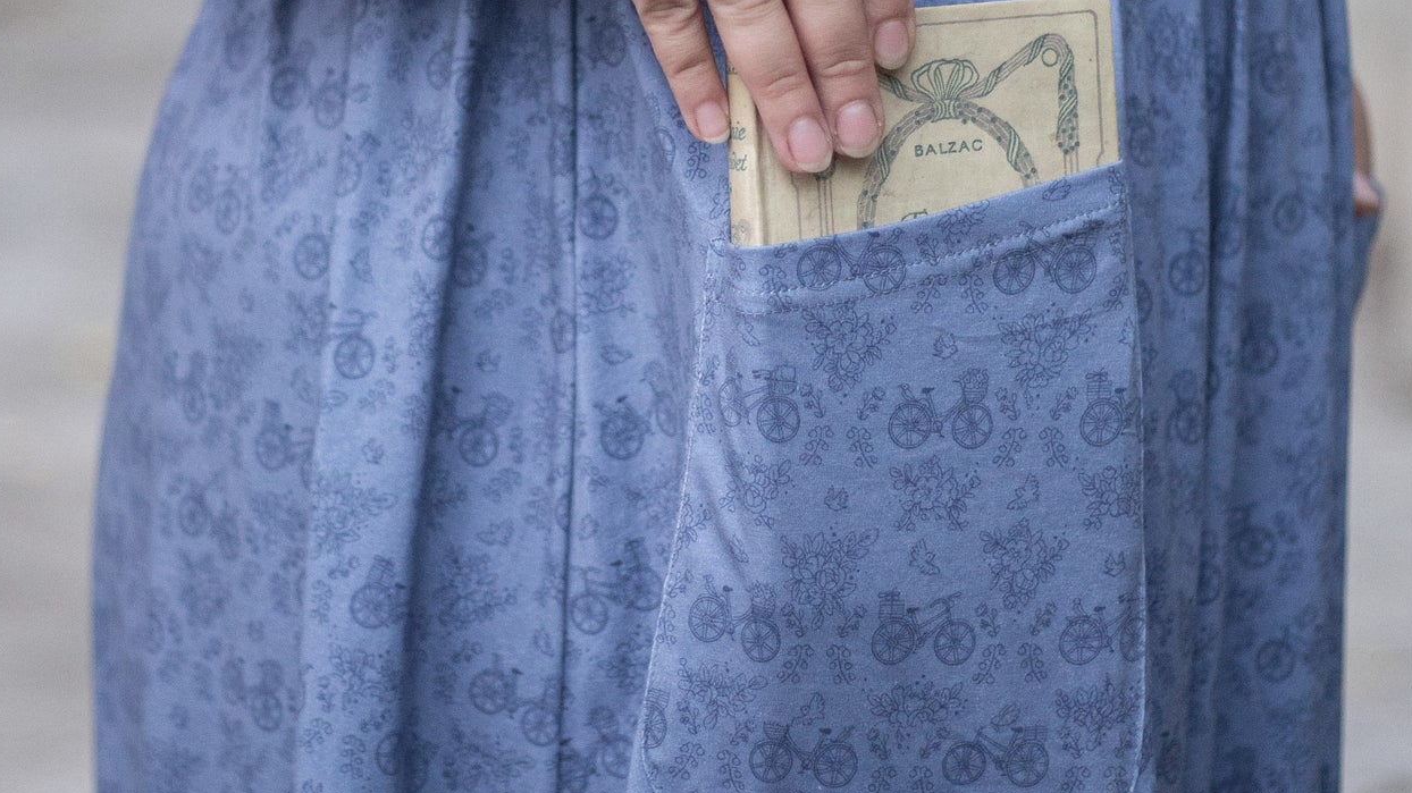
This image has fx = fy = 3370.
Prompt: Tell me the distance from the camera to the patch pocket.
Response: About 893 millimeters from the camera.

